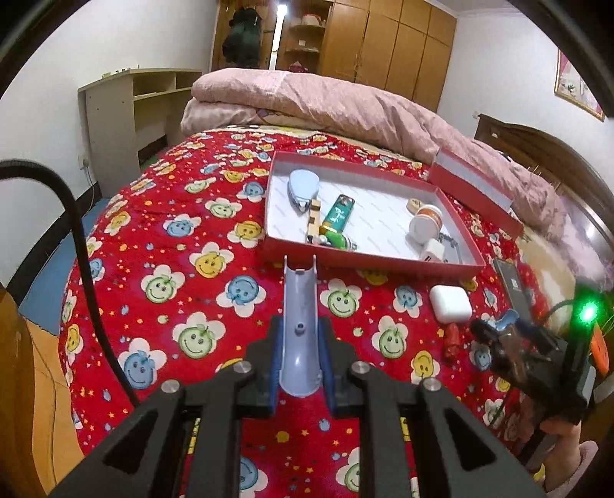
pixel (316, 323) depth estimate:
12 cm
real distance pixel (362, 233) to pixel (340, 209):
4 cm
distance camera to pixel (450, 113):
200 cm
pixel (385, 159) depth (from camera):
53 cm
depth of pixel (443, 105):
208 cm
